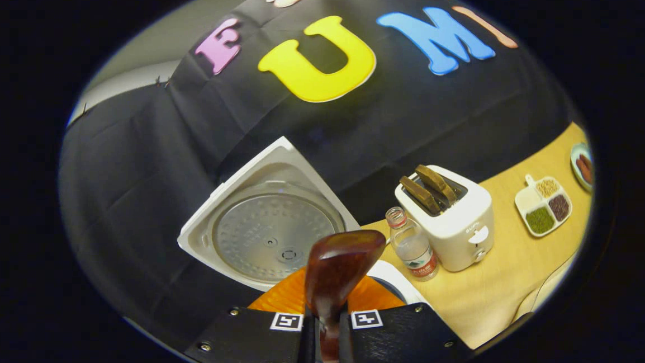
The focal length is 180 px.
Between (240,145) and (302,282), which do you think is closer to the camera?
(302,282)

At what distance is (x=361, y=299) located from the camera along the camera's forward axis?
0.269 ft

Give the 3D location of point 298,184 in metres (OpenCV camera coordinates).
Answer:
(-0.026, 0.003, 0.195)

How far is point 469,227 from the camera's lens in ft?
0.589

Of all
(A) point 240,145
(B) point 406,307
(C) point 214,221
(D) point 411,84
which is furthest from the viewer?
(A) point 240,145

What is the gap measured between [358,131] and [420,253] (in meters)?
0.383

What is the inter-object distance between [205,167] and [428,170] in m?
0.769

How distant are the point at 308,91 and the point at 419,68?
0.329 meters

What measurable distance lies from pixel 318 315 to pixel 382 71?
0.548 metres

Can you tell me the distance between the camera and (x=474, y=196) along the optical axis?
203 millimetres

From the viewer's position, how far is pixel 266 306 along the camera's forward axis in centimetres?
7.4

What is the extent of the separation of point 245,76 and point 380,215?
0.729 metres

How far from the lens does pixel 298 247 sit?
228 mm

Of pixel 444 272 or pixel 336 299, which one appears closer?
pixel 336 299

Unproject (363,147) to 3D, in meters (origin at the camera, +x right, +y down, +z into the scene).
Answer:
(0.117, -0.110, 0.501)

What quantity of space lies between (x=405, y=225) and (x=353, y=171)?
0.325m

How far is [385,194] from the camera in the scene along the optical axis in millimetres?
551

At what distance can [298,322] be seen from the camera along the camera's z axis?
0.185 ft

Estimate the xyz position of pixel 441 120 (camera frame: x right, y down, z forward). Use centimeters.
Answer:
(32.5, -19.3, 38.8)

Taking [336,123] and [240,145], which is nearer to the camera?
[336,123]

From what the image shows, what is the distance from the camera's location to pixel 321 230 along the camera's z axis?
223 mm

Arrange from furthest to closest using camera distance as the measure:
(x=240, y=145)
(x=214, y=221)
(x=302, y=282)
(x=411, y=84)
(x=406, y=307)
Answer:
(x=240, y=145) → (x=411, y=84) → (x=214, y=221) → (x=302, y=282) → (x=406, y=307)

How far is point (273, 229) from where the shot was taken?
21.0cm
